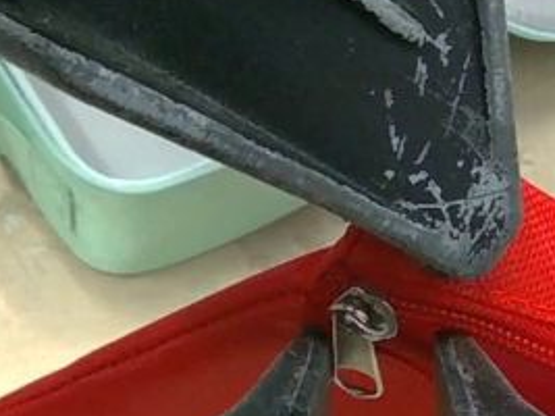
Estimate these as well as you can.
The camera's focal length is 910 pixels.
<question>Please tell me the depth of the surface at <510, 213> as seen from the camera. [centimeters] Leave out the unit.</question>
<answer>12.2</answer>
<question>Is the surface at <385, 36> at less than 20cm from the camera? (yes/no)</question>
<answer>yes</answer>
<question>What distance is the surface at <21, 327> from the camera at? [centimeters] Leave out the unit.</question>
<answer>44.3</answer>
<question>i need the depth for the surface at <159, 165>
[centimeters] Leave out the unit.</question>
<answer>49.4</answer>
